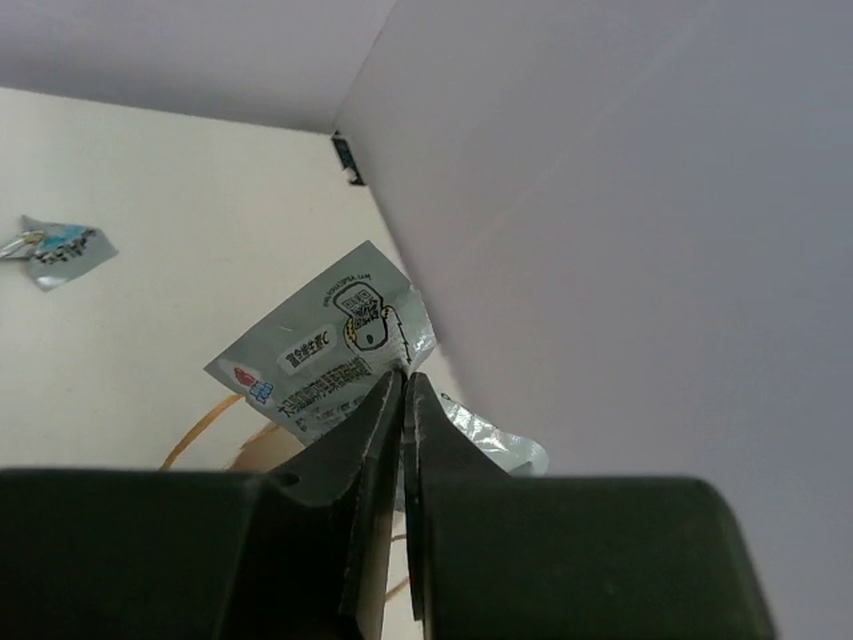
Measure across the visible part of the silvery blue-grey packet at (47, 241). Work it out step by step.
Physical size: about 8.5 cm
Opposite edges: (23, 223), (87, 271)
Apparent size = sqrt((87 - 23)^2 + (271 - 223)^2) = 80 px
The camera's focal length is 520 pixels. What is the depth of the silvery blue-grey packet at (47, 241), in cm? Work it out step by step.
Distance = focal length * physical size / apparent size = 520 * 8.5 / 80 = 55.2 cm
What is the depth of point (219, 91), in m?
0.80
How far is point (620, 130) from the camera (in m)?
0.56
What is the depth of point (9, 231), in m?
0.55
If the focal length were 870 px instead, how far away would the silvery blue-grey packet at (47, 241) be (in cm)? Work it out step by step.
Distance = focal length * physical size / apparent size = 870 * 8.5 / 80 = 92.4 cm
